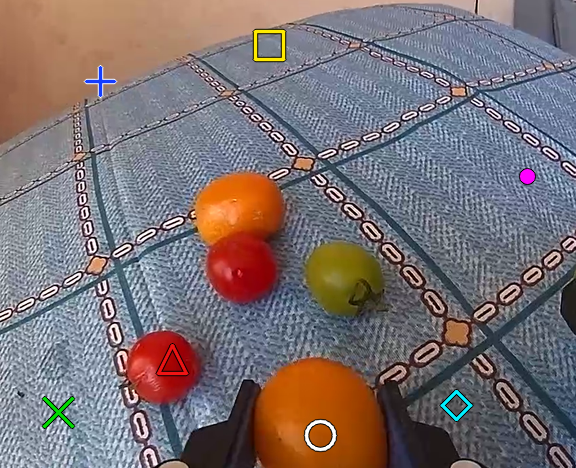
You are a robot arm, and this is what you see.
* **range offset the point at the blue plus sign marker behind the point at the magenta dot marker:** 72 centimetres
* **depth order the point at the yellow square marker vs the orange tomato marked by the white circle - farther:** the point at the yellow square marker
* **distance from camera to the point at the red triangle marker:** 14 centimetres
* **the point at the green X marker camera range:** 15 centimetres
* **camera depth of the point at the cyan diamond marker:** 13 centimetres
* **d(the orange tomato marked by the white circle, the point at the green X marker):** 12 centimetres
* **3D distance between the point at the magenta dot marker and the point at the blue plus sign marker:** 100 centimetres
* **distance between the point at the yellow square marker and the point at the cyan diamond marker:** 38 centimetres
